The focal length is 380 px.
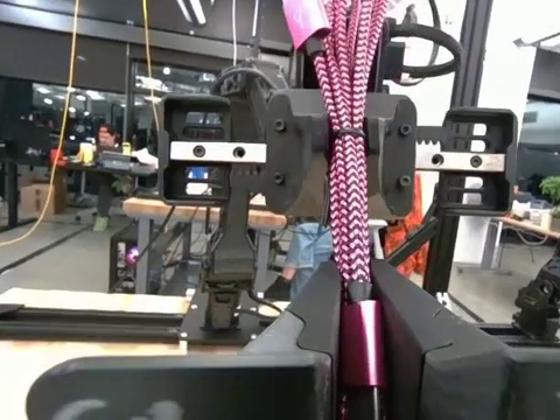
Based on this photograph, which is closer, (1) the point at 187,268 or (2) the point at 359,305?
(2) the point at 359,305

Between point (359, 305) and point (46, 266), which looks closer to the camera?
point (359, 305)

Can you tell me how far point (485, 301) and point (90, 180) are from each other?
14.461 feet

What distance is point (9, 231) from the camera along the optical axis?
3.982 meters

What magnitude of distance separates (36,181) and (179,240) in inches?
90.85

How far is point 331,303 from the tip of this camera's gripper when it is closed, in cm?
3.1

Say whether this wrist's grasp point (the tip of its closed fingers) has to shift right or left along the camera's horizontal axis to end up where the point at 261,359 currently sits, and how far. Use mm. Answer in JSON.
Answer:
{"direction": "left", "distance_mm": 22}

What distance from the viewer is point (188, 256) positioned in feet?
9.531

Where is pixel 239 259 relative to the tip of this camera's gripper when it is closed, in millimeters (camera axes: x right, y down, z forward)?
(-82, 58, 494)

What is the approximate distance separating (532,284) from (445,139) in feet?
2.142

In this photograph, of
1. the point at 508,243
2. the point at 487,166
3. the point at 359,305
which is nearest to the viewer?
the point at 359,305

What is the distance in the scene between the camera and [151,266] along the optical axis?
6.747ft

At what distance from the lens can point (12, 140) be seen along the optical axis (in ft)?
13.459

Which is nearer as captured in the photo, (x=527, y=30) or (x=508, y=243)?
(x=527, y=30)

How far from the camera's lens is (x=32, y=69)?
4116mm

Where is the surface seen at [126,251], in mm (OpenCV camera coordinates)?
(-984, 269, 2537)

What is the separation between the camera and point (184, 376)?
0.119 ft

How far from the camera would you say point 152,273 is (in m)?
2.087

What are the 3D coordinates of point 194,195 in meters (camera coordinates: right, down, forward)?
(-0.049, -0.008, 0.223)

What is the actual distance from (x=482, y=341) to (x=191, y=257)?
295.5 centimetres

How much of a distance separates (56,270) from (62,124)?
5.739 ft

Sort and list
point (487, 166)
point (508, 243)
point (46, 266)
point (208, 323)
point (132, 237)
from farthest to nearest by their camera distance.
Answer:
point (508, 243)
point (46, 266)
point (132, 237)
point (208, 323)
point (487, 166)

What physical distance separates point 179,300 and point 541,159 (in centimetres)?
519.0

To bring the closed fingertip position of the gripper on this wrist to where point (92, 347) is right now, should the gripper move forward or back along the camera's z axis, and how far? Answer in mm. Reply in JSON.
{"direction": "forward", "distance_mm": 482}

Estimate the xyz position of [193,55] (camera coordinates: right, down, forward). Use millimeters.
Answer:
(-951, -1713, 4296)

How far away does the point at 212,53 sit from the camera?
4292mm

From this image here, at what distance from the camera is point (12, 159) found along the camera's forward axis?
4.099 metres
